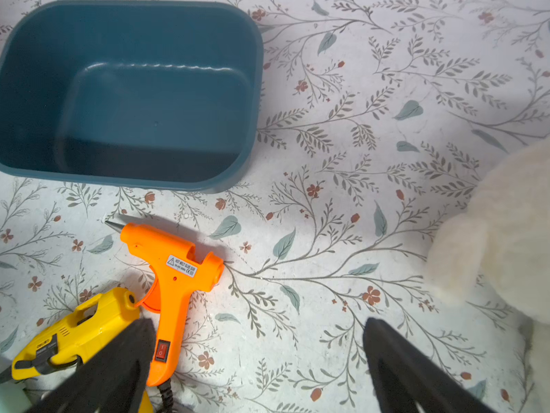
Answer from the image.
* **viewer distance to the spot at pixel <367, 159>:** 0.249 metres
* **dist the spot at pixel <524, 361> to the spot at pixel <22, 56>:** 0.530 metres
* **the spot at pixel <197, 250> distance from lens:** 0.231 metres
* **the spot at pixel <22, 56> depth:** 0.206 metres
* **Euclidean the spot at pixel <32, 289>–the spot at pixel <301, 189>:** 0.297 metres
